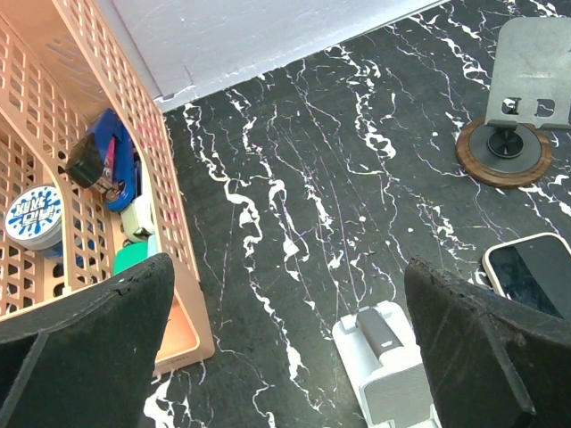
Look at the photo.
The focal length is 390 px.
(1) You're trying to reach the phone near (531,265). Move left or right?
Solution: right
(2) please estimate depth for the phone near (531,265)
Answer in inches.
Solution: roughly 13.5 in
